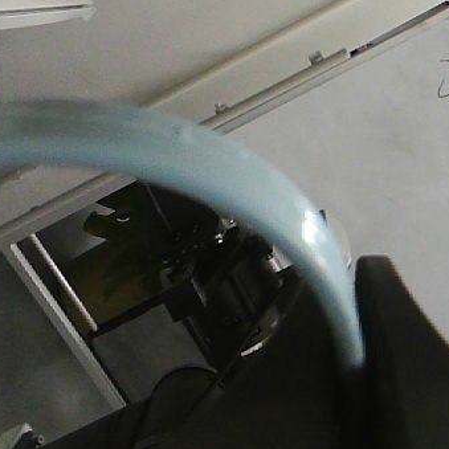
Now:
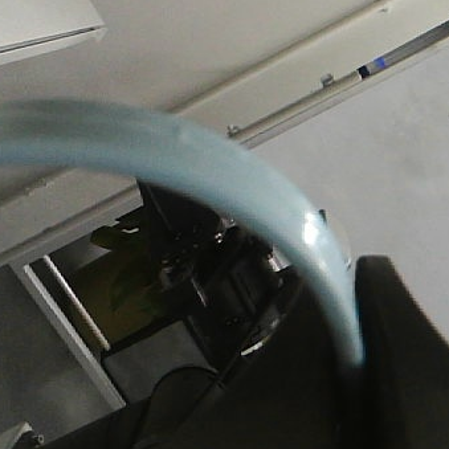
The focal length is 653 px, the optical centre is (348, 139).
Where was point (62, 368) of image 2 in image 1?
[54, 358]
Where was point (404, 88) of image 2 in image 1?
[393, 65]
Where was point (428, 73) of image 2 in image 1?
[417, 51]
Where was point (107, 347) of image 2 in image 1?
[95, 328]
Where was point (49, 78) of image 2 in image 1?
[39, 61]
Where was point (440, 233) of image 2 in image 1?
[429, 213]
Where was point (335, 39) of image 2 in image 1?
[327, 22]
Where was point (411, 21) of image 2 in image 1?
[403, 4]
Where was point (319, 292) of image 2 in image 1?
on the gripper
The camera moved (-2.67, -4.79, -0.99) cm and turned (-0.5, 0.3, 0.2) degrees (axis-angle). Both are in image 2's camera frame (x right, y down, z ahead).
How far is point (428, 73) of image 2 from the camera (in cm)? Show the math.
Same point in image 1: (417, 51)
Lens distortion: small
With the camera's turn undone = (417, 51) rotated by (0.5, -0.3, -0.2) degrees = (413, 45)
Parallax in y = 45 - 73 = -28 px
Pixels from centre = 45 - 139 = -94 px
Depth = (focal length * move down - pixels from centre * move ahead) / parallax = (653 * (-4.79) - (-94) * (-0.99)) / (-28) = (-3127.87 - 93.06) / (-28) = -3220.93 / (-28) = 115.0 cm
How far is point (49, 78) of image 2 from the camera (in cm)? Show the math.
Same point in image 1: (39, 61)
Lens distortion: small
With the camera's turn undone = (39, 61) rotated by (0.5, -0.3, -0.2) degrees = (34, 56)
Parallax in y = 56 - 78 = -22 px
Pixels from centre = 56 - 139 = -83 px
Depth = (focal length * move down - pixels from centre * move ahead) / parallax = (653 * (-4.79) - (-83) * (-0.99)) / (-22) = (-3127.87 - 82.17) / (-22) = -3210.04 / (-22) = 145.9 cm
